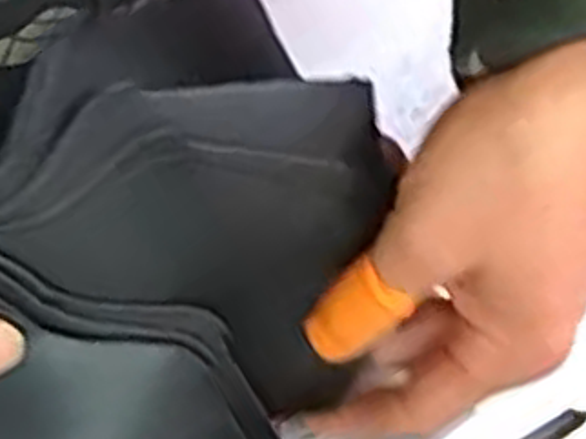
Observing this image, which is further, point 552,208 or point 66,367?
point 66,367

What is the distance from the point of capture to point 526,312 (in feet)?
1.03

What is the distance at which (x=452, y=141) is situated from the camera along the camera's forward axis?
0.31 meters

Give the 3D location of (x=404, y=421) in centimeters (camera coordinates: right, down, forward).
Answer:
(3.3, 6.0, 34.2)

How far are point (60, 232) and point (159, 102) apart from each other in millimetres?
46

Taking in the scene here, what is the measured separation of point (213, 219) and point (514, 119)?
3.52 inches

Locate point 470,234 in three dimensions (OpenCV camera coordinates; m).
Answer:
(0.046, 0.004, 0.308)

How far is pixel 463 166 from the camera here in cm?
30.8

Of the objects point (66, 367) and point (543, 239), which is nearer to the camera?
point (543, 239)

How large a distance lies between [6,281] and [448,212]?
0.12 metres

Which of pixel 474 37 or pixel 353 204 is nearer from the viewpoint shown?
pixel 474 37

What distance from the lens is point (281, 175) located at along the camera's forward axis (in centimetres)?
33.9

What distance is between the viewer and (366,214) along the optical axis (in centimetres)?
34.9

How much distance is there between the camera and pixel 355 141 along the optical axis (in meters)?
0.34

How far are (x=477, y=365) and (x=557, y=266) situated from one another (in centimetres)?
3.9

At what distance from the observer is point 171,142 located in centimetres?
32.7

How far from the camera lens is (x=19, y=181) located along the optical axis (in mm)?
322

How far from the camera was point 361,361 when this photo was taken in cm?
36.5

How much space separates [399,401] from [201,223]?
0.08 m

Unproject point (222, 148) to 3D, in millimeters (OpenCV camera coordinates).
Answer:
(-20, -20, 332)
